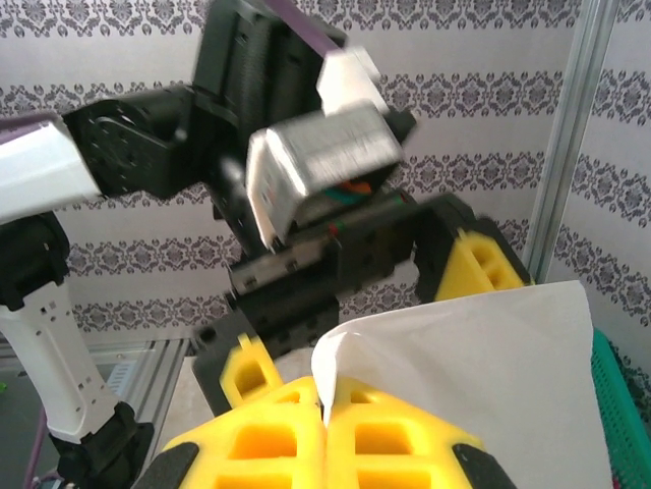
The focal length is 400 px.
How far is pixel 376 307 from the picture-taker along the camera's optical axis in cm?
85.7

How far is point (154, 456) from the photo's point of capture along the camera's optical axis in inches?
23.90

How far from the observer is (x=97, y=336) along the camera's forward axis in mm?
821

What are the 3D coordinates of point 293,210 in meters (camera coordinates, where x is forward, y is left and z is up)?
(0.124, 0.010, 0.012)

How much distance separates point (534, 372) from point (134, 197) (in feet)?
2.298

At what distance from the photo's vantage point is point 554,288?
0.159 meters

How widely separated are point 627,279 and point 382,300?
424 mm

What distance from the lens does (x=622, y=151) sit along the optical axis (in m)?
0.613

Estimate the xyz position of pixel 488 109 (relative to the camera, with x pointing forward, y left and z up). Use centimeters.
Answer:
(68.6, -28.1, 24.0)

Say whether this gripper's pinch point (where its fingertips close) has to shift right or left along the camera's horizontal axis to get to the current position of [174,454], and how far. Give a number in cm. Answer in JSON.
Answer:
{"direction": "left", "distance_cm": 2.4}

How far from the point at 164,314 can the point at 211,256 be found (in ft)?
0.558

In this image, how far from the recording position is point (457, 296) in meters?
0.195

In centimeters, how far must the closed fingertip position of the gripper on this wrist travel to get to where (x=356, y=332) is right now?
1.9

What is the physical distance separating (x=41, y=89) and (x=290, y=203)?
69.8 centimetres

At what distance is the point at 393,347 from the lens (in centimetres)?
11.2

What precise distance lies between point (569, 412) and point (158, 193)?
0.764 feet

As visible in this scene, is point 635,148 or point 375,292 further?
point 375,292

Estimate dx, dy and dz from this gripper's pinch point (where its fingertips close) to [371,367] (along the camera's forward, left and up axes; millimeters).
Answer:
(12, -12, 4)

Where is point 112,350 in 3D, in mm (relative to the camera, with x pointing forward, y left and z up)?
(803, 431, -206)

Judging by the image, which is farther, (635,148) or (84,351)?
(635,148)

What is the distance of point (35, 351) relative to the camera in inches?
16.39

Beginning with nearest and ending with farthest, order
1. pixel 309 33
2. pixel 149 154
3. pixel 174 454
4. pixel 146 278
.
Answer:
pixel 174 454 < pixel 309 33 < pixel 149 154 < pixel 146 278

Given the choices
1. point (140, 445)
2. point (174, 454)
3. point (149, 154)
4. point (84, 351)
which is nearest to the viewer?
point (174, 454)

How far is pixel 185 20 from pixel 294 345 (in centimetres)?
58.7

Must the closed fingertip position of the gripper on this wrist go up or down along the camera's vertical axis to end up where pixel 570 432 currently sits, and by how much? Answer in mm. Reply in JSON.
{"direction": "down", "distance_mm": 35}

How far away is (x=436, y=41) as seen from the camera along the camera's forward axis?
2.074 ft

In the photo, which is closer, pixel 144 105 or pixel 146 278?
pixel 144 105
